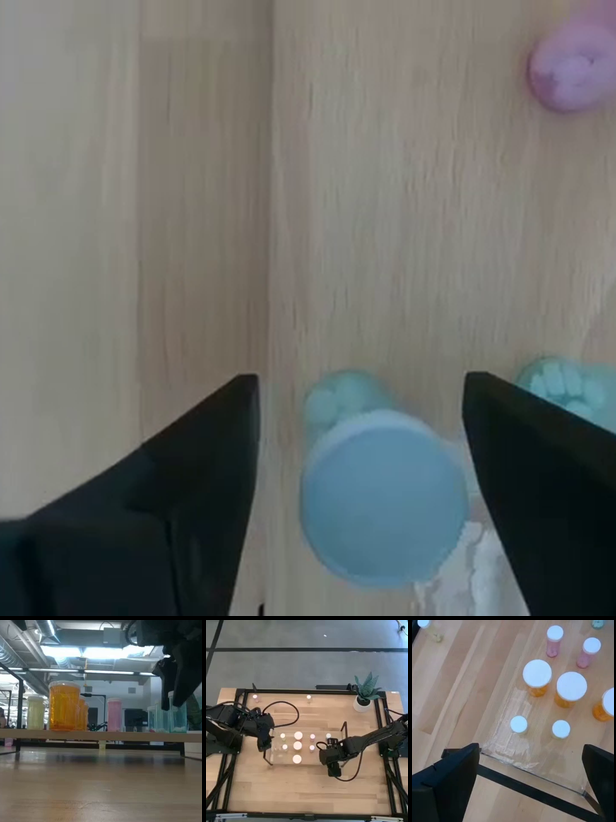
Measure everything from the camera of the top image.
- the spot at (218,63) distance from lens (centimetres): 18.4
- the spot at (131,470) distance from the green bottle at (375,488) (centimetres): 3.7
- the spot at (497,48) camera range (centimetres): 14.1
